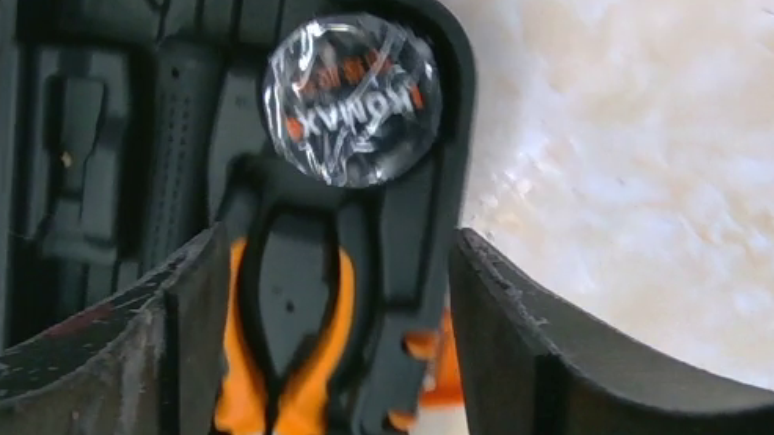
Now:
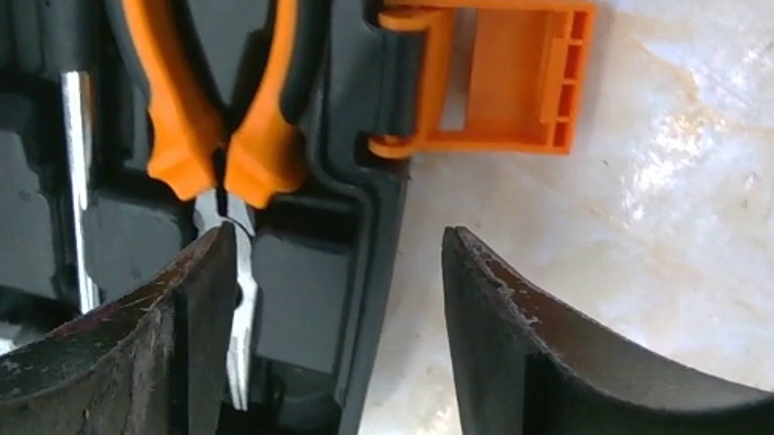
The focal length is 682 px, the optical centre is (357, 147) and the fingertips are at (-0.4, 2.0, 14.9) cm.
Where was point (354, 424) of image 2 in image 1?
out of view
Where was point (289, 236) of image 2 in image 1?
out of view
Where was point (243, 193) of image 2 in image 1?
out of view
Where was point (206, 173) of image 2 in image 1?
[260, 424]
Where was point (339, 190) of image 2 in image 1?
out of view
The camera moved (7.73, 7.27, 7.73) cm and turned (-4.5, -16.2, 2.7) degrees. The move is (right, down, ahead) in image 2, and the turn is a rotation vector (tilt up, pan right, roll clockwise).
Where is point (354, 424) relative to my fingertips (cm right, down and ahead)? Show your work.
Same point in image 1: out of view, so can't triangulate
Depth ≈ 17.6 cm
Right of the camera = (x - centre x) * depth / focal length = (354 - 357) * 17.6 / 682 = -0.1 cm
Down from the camera = (y - centre y) * depth / focal length = (424 - 147) * 17.6 / 682 = 7.1 cm
From the fingertips = (right, down, depth) - fingertips = (-0.1, 7.1, 17.6) - (-0.4, 2.0, 14.9) = (0.3, 5.1, 2.7) cm
Between the fingers? no
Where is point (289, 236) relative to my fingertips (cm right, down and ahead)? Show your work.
Same point in image 1: out of view, so can't triangulate
Depth ≈ 16.6 cm
Right of the camera = (x - centre x) * depth / focal length = (289 - 357) * 16.6 / 682 = -1.7 cm
Down from the camera = (y - centre y) * depth / focal length = (236 - 147) * 16.6 / 682 = 2.2 cm
From the fingertips = (right, down, depth) - fingertips = (-1.7, 2.2, 16.6) - (-0.4, 2.0, 14.9) = (-1.3, 0.2, 1.7) cm
Between the fingers? maybe
